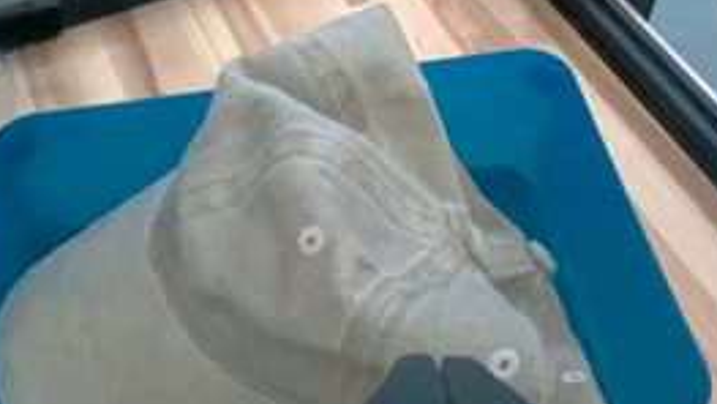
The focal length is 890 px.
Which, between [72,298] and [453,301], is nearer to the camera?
[453,301]

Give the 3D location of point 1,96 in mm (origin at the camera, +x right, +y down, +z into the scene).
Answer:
(-194, -56, 481)

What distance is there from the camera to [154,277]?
30.3 centimetres

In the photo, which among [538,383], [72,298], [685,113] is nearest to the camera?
[538,383]

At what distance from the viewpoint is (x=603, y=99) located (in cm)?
47.7

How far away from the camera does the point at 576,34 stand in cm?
50.7

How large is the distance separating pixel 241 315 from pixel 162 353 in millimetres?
44

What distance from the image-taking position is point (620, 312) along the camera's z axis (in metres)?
0.362

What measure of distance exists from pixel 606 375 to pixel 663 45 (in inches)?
7.92

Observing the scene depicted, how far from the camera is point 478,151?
0.443 meters

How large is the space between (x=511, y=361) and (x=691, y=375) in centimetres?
11.0

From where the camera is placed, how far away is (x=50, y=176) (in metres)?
0.392

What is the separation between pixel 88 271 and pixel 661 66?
317 mm

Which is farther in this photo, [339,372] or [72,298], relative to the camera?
[72,298]

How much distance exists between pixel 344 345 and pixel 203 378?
0.072 metres

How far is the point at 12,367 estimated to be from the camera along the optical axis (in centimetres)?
31.8

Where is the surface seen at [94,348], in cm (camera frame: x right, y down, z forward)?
(-9.3, 5.1, 30.7)

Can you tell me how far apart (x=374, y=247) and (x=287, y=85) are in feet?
0.278

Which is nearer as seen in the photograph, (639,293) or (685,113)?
(639,293)

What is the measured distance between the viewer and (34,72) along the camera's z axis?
1.619 ft

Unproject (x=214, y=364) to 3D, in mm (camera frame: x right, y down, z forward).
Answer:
(-48, 55, 295)

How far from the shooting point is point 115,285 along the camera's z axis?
31.0 cm

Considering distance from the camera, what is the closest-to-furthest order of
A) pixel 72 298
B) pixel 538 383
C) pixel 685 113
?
1. pixel 538 383
2. pixel 72 298
3. pixel 685 113
